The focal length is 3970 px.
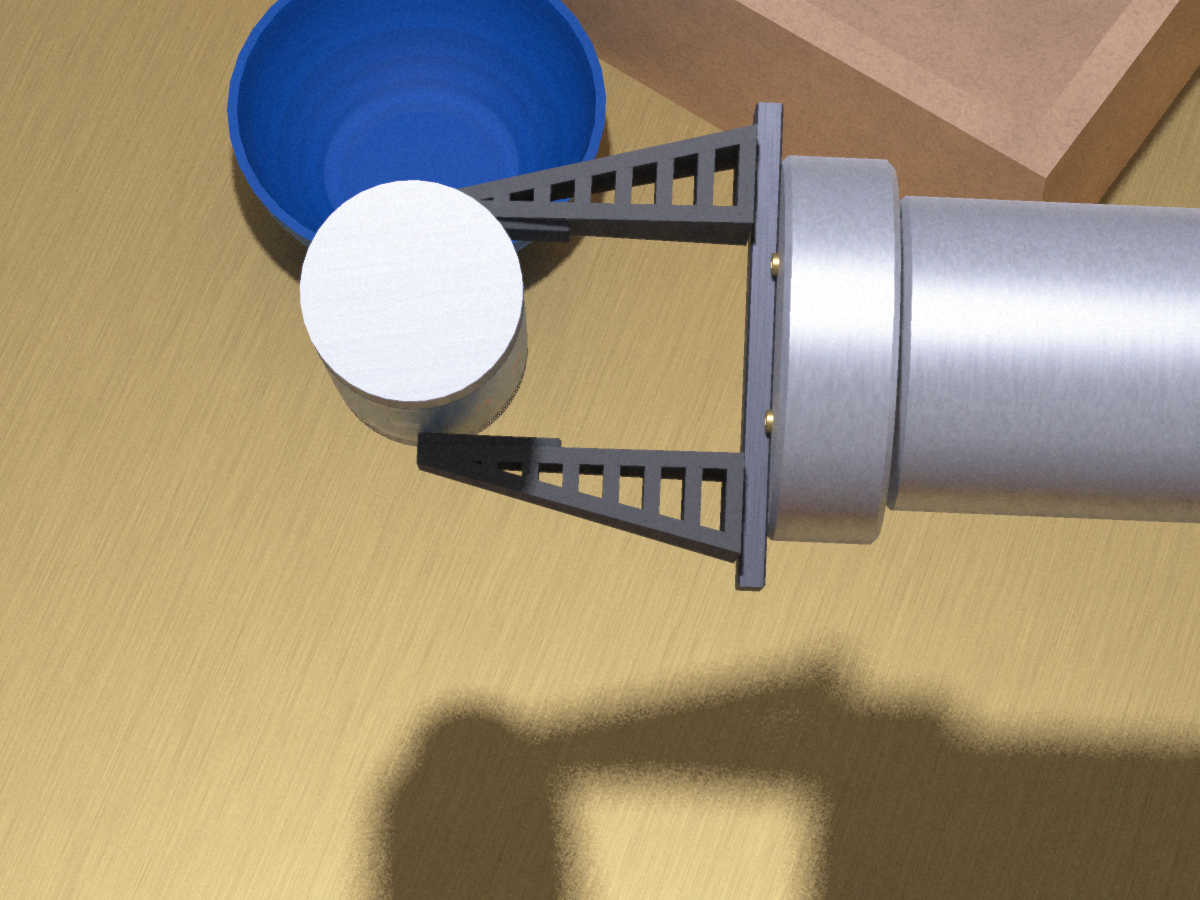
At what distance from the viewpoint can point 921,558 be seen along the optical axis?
1.182 m

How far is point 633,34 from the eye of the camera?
4.060 feet

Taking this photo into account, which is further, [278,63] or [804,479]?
[278,63]

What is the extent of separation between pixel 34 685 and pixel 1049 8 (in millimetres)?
388

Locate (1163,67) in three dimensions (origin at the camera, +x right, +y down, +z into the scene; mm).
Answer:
(172, -117, 1216)

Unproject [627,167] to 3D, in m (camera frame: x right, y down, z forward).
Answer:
(0.006, -0.061, 0.854)

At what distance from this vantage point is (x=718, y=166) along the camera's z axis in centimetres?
87.7

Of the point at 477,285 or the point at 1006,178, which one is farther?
the point at 1006,178

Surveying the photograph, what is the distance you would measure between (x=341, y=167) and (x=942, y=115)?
0.196 m

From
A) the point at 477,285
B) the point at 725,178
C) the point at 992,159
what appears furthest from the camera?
the point at 725,178

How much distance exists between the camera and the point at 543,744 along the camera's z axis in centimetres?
115.4

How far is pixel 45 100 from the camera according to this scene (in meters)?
1.256

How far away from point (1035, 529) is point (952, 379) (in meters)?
0.362

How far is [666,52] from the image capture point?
1.234 m

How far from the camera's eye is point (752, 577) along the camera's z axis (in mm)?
852

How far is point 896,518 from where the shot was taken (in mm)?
1188

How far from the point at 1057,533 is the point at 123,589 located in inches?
10.96

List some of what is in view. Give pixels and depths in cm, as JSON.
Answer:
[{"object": "bottle", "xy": [417, 310], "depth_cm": 79.5}]
